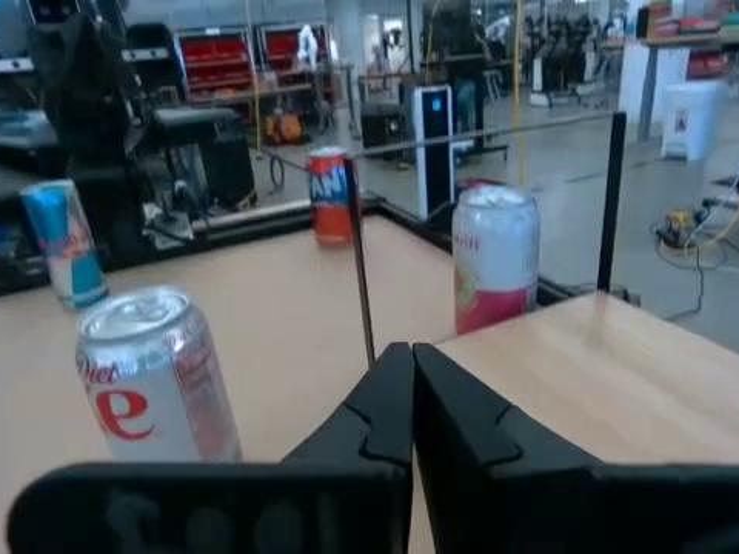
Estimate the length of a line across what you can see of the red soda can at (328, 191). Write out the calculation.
Physical size ≈ 12.7 cm
Endpoints: (324, 148), (333, 245)
Apparent size = √((333 − 324)² + (245 − 148)²) = 97 px
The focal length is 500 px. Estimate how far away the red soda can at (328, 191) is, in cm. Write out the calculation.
Distance = focal length × physical size ÷ apparent size = 500 × 12.7 ÷ 97 = 65.5 cm
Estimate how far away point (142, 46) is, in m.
0.501
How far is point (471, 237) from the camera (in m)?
0.370
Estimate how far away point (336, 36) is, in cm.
461.4
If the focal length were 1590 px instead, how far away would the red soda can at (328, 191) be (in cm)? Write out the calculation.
Distance = focal length × physical size ÷ apparent size = 1590 × 12.7 ÷ 97 = 208.2 cm
